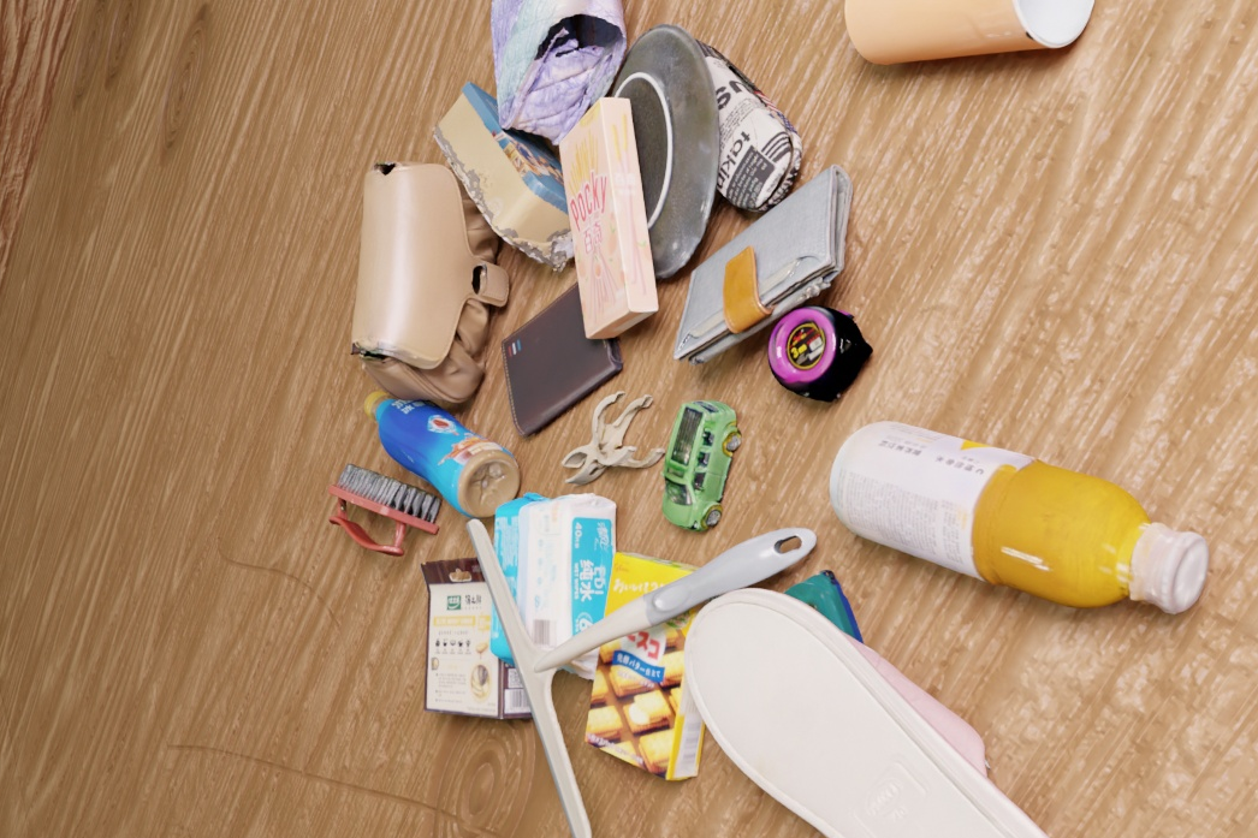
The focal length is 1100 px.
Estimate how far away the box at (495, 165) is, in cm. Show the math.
Opposite edges: (438, 121), (573, 255)
Physical size ≈ 15.8 cm
Size in pixels = √((573 - 438)² + (255 - 121)²) = 190 px
Depth = focal length · physical size / size in pixels = 1100 · 15.8 / 190 = 91.5 cm
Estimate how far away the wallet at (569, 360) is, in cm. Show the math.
Opposite edges: (513, 418), (618, 340)
Physical size ≈ 10.7 cm
Size in pixels = √((618 - 513)² + (418 - 340)²) = 131 px
Depth = focal length · physical size / size in pixels = 1100 · 10.7 / 131 = 89.8 cm
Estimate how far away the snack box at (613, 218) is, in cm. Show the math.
Opposite edges: (592, 106), (624, 333)
Physical size ≈ 16.8 cm
Size in pixels = √((624 - 592)² + (333 - 106)²) = 229 px
Depth = focal length · physical size / size in pixels = 1100 · 16.8 / 229 = 80.7 cm
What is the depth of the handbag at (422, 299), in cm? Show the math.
Opposite edges: (443, 165), (422, 400)
Physical size ≈ 20.2 cm
Size in pixels = √((443 - 422)² + (400 - 165)²) = 236 px
Depth = focal length · physical size / size in pixels = 1100 · 20.2 / 236 = 94.2 cm
